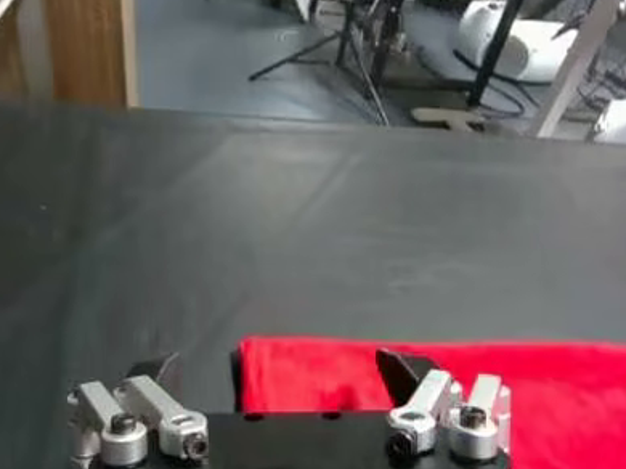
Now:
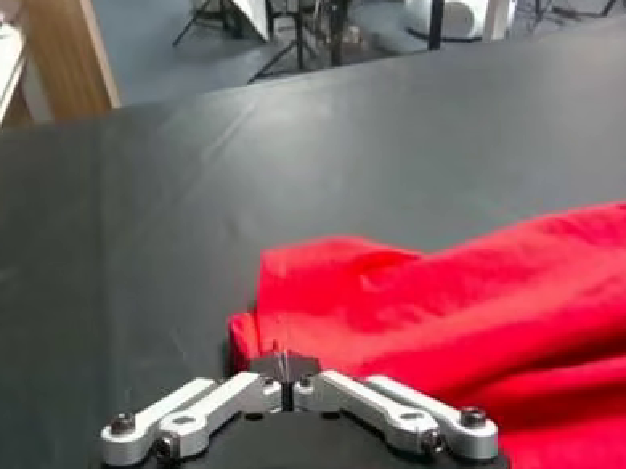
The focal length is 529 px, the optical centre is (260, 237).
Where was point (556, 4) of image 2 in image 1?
[610, 69]
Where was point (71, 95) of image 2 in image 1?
[77, 37]
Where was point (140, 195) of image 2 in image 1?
[141, 310]
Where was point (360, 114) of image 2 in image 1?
[513, 232]
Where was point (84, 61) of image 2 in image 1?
[103, 1]
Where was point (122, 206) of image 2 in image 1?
[104, 330]
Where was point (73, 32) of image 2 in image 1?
out of view
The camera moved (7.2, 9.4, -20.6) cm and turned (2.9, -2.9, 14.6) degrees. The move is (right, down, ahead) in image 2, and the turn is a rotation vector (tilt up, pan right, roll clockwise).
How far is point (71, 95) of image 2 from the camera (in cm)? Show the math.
Match in image 1: (77, 37)
Lens distortion: small
Without the rotation = (77, 37) rotated by (-2.9, 2.9, -14.6) degrees = (69, 117)
Parallax in y = 117 − 95 = 22 px
Pixels from centre = 117 − 237 = -120 px
Depth = (focal length × move down − pixels from centre × move ahead) ÷ parallax = (529 × 9.4 − (-120) × (-20.6)) ÷ 22 = (4972.6 − 2472) ÷ 22 = 2500.6 ÷ 22 = 113.7 cm
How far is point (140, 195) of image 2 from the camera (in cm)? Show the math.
Match in image 1: (141, 310)
Lens distortion: small
Without the rotation = (141, 310) rotated by (-2.9, 2.9, -14.6) degrees = (193, 361)
Parallax in y = 361 − 195 = 166 px
Pixels from centre = 361 − 237 = 124 px
Depth = (focal length × move down − pixels from centre × move ahead) ÷ parallax = (529 × 9.4 − 124 × (-20.6)) ÷ 166 = (4972.6 − (-2554.4)) ÷ 166 = 7527 ÷ 166 = 45.3 cm
